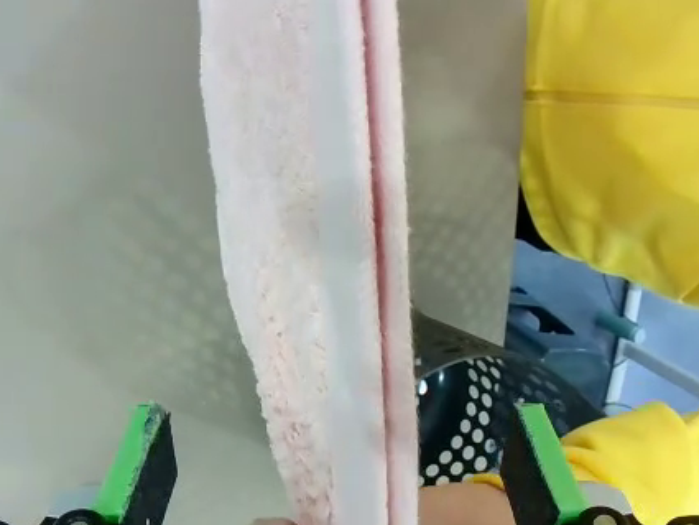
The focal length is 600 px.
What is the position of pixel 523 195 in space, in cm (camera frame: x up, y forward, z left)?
(7.8, 67.4, -20.4)

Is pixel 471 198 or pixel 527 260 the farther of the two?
pixel 527 260

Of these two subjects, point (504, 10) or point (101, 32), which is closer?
point (101, 32)

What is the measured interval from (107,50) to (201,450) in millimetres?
379

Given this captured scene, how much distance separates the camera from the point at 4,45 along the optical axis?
1.323 ft

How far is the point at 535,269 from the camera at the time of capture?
5.843ft

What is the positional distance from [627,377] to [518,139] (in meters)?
1.746

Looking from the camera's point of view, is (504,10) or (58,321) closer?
(58,321)

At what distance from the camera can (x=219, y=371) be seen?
53.9 cm

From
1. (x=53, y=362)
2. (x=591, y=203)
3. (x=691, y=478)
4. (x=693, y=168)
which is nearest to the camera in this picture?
(x=691, y=478)

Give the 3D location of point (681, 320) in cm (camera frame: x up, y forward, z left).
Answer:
(-22.1, 206.5, -129.3)

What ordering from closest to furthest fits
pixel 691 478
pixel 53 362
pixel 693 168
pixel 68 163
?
pixel 691 478 < pixel 693 168 < pixel 68 163 < pixel 53 362

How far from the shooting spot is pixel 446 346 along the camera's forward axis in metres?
0.422

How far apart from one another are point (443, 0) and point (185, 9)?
0.788ft

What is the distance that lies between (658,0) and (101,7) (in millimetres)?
457

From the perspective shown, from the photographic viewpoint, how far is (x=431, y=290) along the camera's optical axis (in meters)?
0.596

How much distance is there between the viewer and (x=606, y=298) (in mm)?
1914

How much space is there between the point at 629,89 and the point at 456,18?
0.179 meters

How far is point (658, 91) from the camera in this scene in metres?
0.422

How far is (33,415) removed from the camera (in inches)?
19.13

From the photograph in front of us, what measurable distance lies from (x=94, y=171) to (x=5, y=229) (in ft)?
0.302

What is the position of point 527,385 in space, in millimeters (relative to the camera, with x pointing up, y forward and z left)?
(-106, 494, -154)

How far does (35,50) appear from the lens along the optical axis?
414mm
